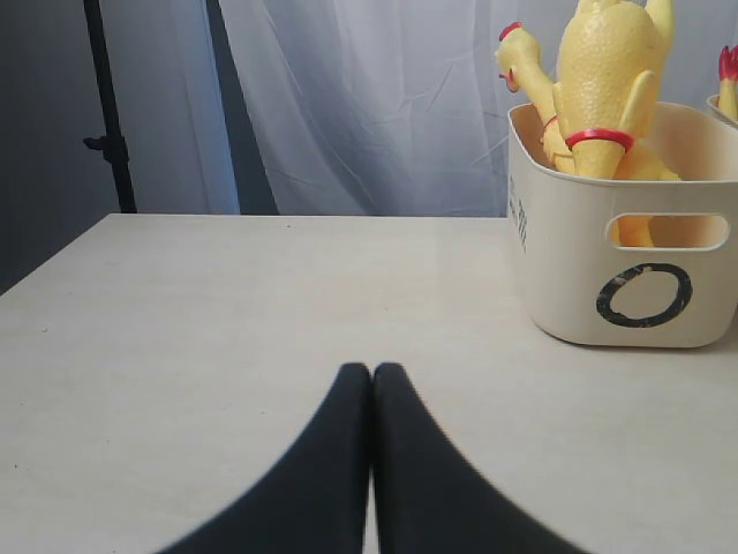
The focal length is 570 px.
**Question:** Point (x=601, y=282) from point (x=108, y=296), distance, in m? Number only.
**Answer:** 0.447

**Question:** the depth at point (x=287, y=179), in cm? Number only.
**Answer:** 100.7

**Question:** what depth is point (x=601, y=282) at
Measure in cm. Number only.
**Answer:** 42.0

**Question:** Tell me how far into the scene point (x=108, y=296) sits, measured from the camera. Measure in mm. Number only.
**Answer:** 559

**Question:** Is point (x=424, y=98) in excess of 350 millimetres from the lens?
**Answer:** Yes.

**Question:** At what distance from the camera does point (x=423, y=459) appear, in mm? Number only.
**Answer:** 79

